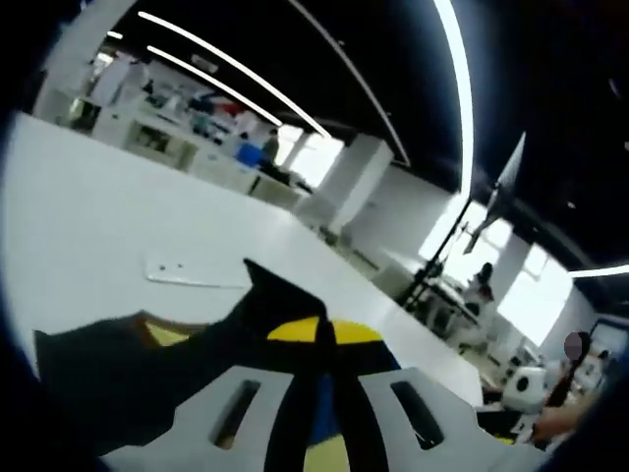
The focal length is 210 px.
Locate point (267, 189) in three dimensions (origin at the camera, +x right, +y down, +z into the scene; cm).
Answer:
(-67.9, -51.0, 247.3)

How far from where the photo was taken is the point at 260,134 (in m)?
5.652

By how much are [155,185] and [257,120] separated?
6.100 meters

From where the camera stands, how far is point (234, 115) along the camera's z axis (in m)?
4.917

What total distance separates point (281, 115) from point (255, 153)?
4216mm

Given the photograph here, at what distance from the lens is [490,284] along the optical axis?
3.219m

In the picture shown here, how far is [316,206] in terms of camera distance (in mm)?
2789

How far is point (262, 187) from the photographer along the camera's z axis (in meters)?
2.426

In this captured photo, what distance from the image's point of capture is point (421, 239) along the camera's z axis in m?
4.240

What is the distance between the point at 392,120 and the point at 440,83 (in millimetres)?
1455

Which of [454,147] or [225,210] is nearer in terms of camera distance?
[225,210]

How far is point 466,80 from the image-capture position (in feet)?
3.834

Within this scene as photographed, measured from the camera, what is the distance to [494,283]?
10.435ft

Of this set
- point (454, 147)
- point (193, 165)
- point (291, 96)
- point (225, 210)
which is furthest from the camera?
point (291, 96)

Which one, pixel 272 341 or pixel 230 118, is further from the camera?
pixel 230 118

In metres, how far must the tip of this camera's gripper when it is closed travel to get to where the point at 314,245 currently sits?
0.702

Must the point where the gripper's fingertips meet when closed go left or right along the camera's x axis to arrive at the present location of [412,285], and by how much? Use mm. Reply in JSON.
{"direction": "right", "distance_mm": 420}

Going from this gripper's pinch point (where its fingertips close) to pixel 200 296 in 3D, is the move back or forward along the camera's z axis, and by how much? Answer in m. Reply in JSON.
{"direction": "forward", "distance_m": 0.120}

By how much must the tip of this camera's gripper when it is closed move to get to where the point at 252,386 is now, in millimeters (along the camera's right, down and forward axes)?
(-21, 1, -72)

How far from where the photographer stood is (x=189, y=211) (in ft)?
1.440

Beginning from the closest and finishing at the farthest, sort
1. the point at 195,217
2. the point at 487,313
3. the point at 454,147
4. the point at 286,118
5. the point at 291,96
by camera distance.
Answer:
the point at 195,217 < the point at 487,313 < the point at 454,147 < the point at 291,96 < the point at 286,118

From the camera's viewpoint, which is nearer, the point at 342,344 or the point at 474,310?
the point at 342,344

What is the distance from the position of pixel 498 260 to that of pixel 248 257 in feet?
15.918

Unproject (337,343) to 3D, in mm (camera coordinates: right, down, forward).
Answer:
(6, 49, 82)

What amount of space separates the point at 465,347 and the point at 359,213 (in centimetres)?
379.0

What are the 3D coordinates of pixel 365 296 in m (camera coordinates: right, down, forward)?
(0.129, 0.202, 0.614)

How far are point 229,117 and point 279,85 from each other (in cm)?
175.9
